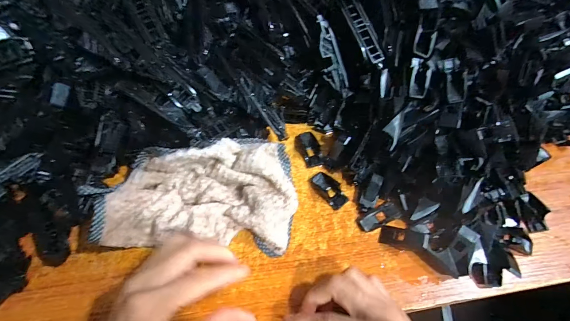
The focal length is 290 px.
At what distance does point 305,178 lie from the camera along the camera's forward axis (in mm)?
307

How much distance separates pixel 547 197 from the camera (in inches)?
11.65

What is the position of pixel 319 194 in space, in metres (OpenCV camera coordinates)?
(0.036, 0.036, 0.298)

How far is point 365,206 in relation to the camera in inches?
11.24

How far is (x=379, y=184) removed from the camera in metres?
0.29

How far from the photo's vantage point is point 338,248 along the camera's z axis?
0.903ft

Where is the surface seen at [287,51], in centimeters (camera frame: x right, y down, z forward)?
(0.3, -11.5, 31.0)

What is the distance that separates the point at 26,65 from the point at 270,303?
0.28 meters

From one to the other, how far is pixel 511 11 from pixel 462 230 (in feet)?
0.76

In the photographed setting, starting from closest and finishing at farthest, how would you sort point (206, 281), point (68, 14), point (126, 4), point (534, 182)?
point (206, 281) → point (68, 14) → point (126, 4) → point (534, 182)

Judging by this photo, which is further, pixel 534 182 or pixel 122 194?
pixel 534 182

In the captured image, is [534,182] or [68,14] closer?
[68,14]

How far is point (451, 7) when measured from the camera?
0.29 meters

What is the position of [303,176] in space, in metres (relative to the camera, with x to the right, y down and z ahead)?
(0.020, 0.017, 0.308)

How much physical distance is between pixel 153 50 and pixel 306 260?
0.23 m

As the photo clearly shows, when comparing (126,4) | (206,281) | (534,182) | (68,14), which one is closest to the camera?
(206,281)

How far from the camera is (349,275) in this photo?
0.766 feet

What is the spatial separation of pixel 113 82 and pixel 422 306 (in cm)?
33.6

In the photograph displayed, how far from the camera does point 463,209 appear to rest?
26.0cm

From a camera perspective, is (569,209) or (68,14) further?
(569,209)

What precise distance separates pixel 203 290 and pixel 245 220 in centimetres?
7.0

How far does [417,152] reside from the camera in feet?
0.88

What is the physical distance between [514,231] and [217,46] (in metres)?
0.34
